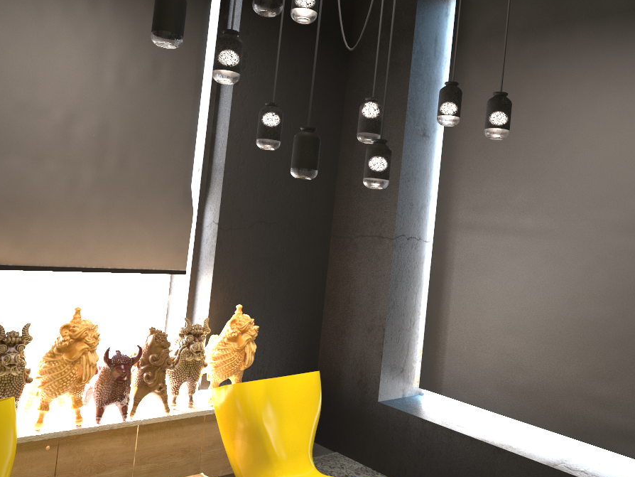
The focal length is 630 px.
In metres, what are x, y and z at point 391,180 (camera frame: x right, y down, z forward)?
(0.56, -0.44, 4.75)

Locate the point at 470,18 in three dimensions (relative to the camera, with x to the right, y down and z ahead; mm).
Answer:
(1195, -1712, 4804)

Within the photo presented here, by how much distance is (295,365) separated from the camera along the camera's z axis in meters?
5.06

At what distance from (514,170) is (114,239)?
2.81 metres

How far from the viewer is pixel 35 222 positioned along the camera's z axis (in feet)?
12.6

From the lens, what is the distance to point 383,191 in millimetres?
4804

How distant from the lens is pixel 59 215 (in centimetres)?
392

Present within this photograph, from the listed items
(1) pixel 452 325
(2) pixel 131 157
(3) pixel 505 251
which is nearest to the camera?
(2) pixel 131 157

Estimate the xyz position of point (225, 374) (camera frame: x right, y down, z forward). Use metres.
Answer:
(-0.59, 0.87, 4.09)

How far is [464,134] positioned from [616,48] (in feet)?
4.02

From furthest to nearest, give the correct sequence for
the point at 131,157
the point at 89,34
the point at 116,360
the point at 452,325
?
the point at 452,325
the point at 131,157
the point at 89,34
the point at 116,360

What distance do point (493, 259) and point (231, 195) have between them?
6.39ft

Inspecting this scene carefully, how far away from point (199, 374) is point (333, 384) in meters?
1.40

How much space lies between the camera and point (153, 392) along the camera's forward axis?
379cm

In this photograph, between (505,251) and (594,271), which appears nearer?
(594,271)

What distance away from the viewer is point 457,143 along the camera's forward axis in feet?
15.9

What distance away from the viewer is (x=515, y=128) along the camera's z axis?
4.47 meters

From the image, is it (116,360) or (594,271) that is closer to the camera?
(116,360)

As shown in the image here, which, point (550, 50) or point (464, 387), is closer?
point (550, 50)

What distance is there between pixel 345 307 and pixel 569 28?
2.61 metres

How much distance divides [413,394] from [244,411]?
78.0 inches

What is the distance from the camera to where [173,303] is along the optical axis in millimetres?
4735

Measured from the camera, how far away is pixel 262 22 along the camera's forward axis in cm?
455
